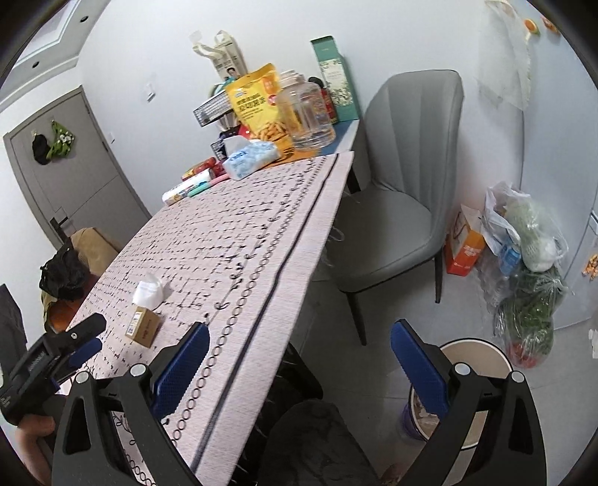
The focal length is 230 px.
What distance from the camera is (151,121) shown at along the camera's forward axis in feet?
3.677

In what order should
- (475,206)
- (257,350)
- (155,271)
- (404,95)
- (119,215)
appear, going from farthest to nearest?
(119,215)
(475,206)
(404,95)
(155,271)
(257,350)

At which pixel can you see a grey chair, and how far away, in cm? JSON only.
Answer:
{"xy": [396, 202], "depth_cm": 80.2}

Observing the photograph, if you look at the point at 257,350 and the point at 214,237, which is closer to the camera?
the point at 257,350

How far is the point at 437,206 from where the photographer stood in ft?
1.848

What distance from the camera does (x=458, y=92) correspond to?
361 mm

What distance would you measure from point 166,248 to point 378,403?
0.883 m

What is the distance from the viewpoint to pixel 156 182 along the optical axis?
1.547m

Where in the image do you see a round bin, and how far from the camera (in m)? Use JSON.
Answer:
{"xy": [475, 355], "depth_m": 0.388}

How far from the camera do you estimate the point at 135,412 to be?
1.68 inches

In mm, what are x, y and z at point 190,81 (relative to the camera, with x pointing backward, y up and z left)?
(-871, 946, 590)

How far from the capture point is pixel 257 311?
0.227 m

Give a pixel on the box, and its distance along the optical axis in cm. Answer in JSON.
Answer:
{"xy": [144, 325], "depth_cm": 23.7}

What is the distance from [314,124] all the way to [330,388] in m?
0.943

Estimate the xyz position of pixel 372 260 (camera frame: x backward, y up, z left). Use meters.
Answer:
(-0.650, -0.014, -0.215)

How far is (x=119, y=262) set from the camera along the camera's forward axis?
539 mm

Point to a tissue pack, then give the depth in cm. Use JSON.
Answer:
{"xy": [250, 157], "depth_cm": 57.5}

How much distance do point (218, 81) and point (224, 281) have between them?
3.681 ft

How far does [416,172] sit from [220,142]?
870 mm

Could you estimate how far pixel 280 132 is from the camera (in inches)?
26.46

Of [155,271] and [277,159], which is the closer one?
[155,271]
